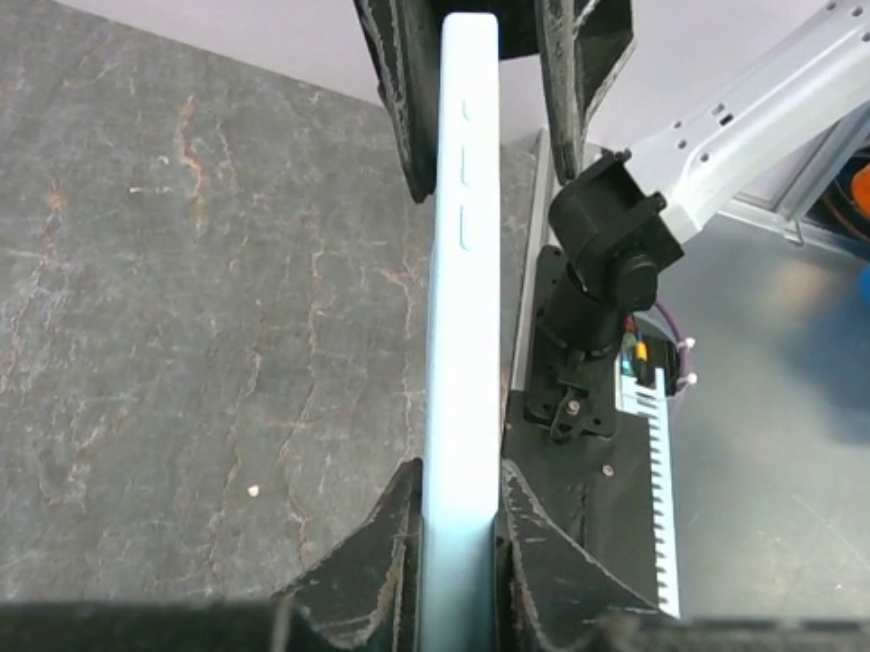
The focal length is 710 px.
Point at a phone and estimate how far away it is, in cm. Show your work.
Position in the image: (462, 311)
Opposite edges: (426, 382), (498, 383)
Size in pixels = √((498 - 426)² + (383 - 382)²) = 72 px
Actual size ≈ 1.2 cm
Distance from the camera = focal length × actual size / size in pixels = 710 × 1.2 / 72 = 11.8 cm
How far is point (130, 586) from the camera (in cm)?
37.6
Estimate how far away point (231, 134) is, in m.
0.63
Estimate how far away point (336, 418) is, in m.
0.48
